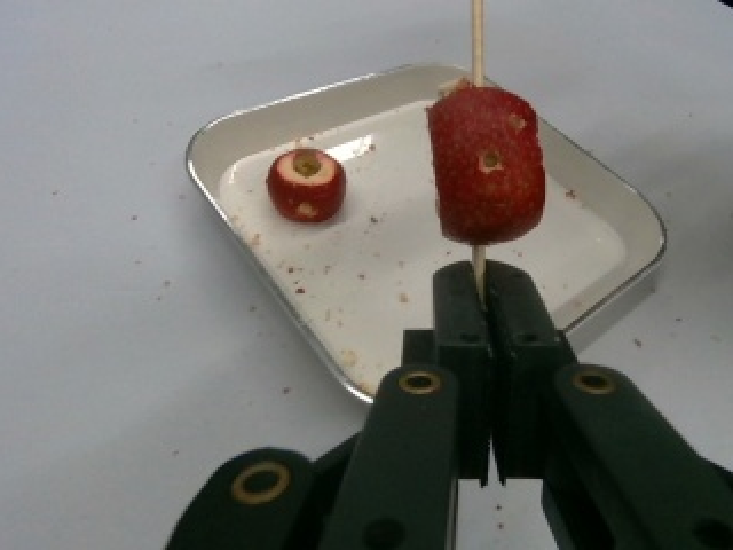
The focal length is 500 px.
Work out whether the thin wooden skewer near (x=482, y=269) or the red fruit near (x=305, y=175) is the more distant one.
The red fruit lies farther out.

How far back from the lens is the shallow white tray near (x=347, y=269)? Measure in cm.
Approximately 18.1 centimetres.

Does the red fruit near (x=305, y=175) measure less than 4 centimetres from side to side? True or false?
True.

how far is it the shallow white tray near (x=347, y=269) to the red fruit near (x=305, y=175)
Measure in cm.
~4.0 centimetres

